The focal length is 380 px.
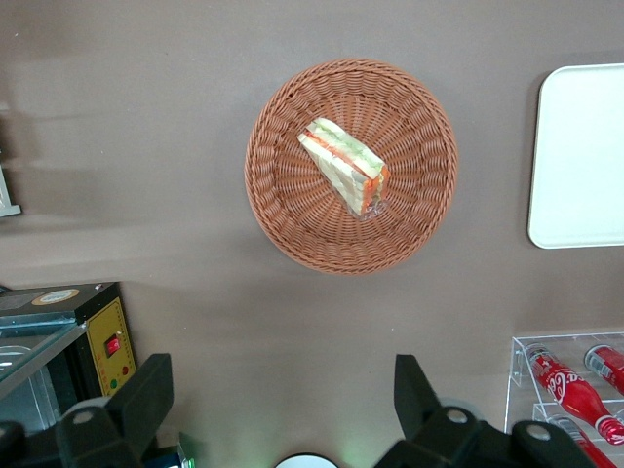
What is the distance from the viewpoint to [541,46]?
531 millimetres

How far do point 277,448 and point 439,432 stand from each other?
68.4 centimetres

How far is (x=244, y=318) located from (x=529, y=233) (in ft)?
1.561

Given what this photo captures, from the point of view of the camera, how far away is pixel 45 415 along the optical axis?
52.8 cm

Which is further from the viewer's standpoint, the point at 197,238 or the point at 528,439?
the point at 197,238

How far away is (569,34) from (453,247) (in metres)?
0.337

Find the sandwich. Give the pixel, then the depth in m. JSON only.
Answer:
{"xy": [343, 169], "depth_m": 0.462}

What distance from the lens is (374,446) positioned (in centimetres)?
68.5

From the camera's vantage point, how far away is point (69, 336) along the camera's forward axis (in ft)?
1.592

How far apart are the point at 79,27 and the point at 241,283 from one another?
0.436 m

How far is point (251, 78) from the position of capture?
0.545 meters

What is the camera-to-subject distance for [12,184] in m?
0.583

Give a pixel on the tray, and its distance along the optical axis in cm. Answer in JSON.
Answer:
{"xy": [585, 157], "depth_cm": 56.2}

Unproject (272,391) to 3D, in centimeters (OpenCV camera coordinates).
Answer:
(-7.4, 26.7, 66.1)

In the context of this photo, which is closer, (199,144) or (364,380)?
(199,144)

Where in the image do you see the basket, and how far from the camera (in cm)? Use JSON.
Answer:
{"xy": [283, 224], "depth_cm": 56.2}

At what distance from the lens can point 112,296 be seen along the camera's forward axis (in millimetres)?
592

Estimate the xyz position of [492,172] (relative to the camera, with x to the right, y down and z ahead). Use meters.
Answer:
(0.270, -0.102, 0.571)

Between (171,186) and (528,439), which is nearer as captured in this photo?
(528,439)

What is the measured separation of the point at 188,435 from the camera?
68.3 centimetres
